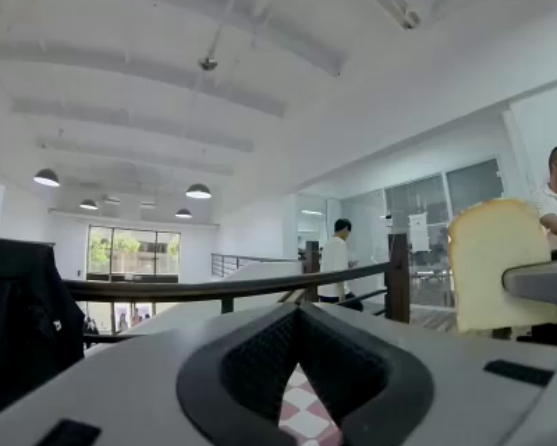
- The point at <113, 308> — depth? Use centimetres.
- About 537.0 centimetres from the camera.
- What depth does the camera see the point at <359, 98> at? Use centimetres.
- The point at <359, 98> sits about 209.3 centimetres away.
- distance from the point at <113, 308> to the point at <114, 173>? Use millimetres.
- I get 3976 millimetres.
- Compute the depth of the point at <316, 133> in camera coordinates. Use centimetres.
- Depth: 275.6 centimetres.
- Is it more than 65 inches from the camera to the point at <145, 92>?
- Yes.
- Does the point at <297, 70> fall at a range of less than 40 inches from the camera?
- No.
